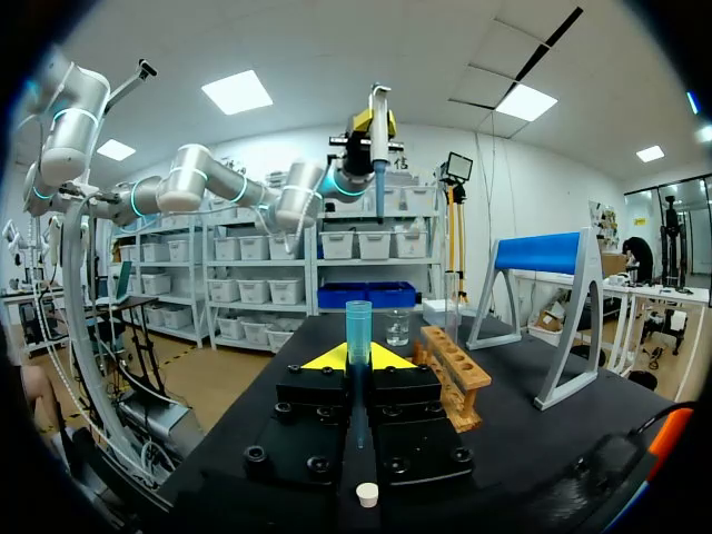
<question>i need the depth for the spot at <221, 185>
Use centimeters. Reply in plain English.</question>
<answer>The camera is 58 centimetres from the spot at <221, 185>.</answer>
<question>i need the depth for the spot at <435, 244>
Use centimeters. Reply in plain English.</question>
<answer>The camera is 240 centimetres from the spot at <435, 244>.</answer>
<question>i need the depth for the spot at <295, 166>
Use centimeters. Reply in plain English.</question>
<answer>The camera is 53 centimetres from the spot at <295, 166>.</answer>
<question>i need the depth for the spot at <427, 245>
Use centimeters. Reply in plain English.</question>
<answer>The camera is 242 centimetres from the spot at <427, 245>.</answer>
